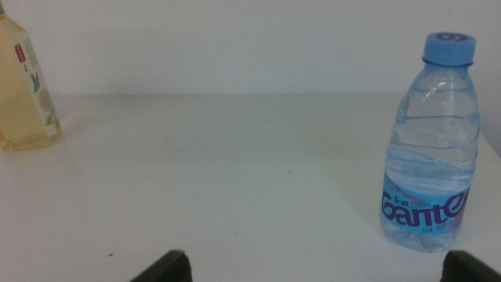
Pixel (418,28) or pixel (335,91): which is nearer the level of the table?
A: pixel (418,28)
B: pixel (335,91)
B
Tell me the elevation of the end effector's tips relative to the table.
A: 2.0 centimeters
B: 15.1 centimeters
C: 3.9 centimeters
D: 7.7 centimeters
B
